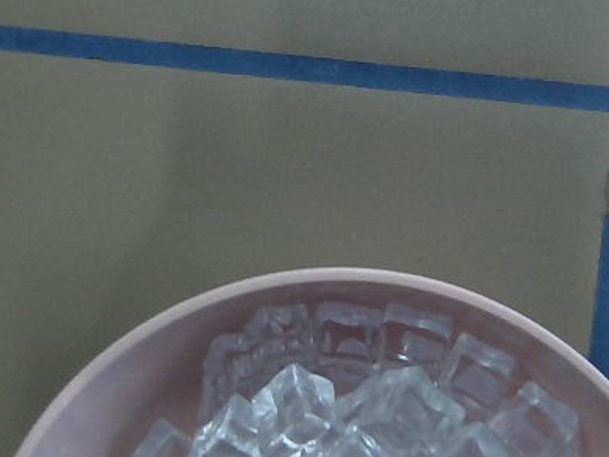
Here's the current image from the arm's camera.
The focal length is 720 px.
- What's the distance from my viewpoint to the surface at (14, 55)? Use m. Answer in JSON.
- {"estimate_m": 0.297}
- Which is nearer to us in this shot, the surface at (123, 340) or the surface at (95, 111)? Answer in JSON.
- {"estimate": "surface at (123, 340)"}
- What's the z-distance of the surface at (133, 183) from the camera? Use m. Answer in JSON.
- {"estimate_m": 0.294}
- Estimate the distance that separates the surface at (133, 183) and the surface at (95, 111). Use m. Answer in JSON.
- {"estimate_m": 0.033}
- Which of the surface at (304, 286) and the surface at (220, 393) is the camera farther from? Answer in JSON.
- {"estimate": "surface at (220, 393)"}
